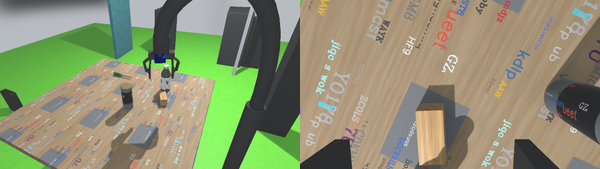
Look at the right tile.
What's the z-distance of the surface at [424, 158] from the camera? 27.2 centimetres
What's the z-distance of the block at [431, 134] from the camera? 26.6 centimetres
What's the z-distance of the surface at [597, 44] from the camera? 27.7 centimetres
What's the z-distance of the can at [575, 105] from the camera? 21.5 centimetres
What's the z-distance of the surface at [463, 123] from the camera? 30.0 centimetres
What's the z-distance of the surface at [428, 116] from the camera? 26.1 centimetres
